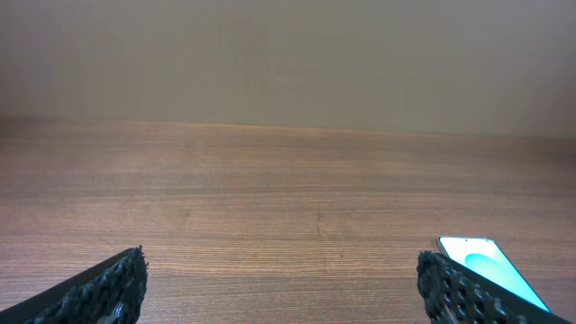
Question: Assess if point (342,37) is at a larger distance from the camera than point (518,305). (yes/no)
Answer: yes

Question: Assess if point (466,191) is at a larger distance from the camera than point (247,102). (yes/no)
Answer: no

Question: From point (518,305), how far is point (193,15)?
Answer: 0.581m

Question: Estimate how far point (466,191) lies from point (247,102) in the physical scene.
Answer: 0.428m

